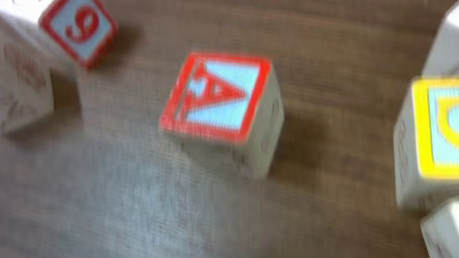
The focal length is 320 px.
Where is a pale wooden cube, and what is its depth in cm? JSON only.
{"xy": [6, 82], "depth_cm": 12.8}
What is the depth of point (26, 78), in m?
0.14
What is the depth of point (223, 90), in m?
0.10
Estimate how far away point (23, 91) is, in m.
0.13
